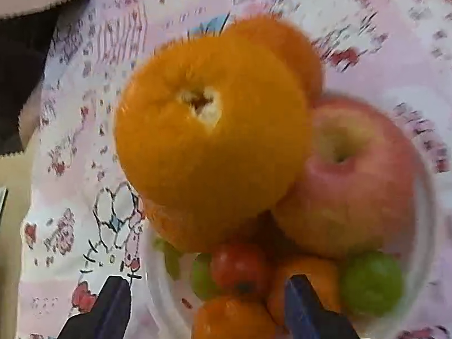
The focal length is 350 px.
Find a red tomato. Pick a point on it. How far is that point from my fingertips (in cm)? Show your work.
Where the fingertips would meet: at (209, 290), depth ~ 12.9 cm
Red tomato: at (241, 269), depth ~ 17.2 cm
Forward = object depth - fingertip depth = 17.2 - 12.9 = 4.3 cm
Right of the fingertips ~ 1.6 cm
Down from the fingertips ~ 0.1 cm
Distance = sqrt(forward**2 + right**2 + down**2) = sqrt(4.3**2 + 1.6**2 + 0.1**2) = 4.6 cm
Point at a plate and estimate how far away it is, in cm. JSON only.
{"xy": [171, 304], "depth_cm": 22.5}
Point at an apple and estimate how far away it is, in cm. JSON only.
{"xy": [347, 203], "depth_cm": 14.3}
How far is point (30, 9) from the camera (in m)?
0.388
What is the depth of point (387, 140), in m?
0.148
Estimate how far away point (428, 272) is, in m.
0.143
